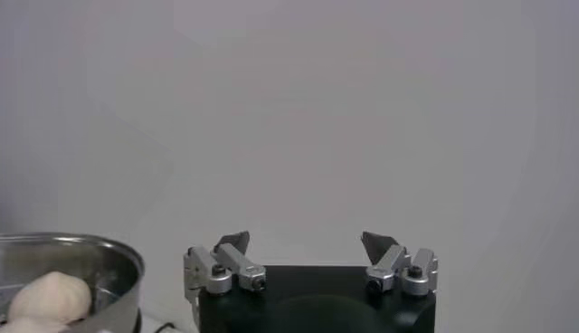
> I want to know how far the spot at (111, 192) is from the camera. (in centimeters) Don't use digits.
Sixty-nine centimetres.
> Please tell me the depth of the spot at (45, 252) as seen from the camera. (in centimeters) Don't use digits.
Forty-two centimetres.
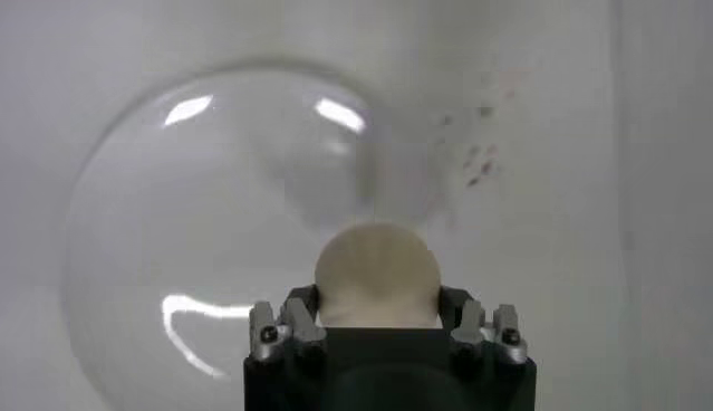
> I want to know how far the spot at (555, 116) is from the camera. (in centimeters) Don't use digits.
Thirty-five centimetres.
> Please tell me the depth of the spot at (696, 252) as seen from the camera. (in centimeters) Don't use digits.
Thirty-six centimetres.
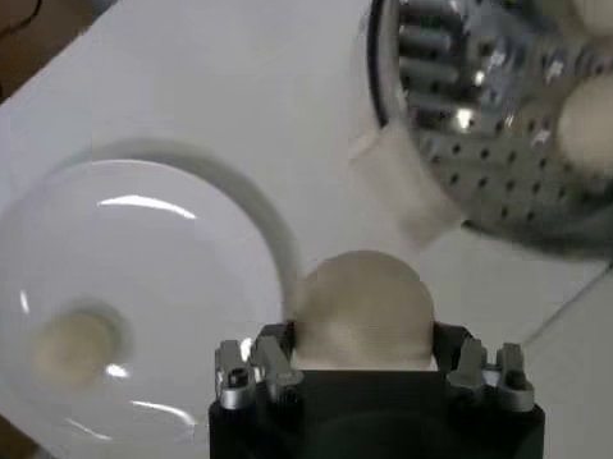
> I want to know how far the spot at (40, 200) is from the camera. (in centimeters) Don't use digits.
Forty-five centimetres.
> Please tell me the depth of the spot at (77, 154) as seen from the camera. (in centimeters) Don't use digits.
Forty-six centimetres.
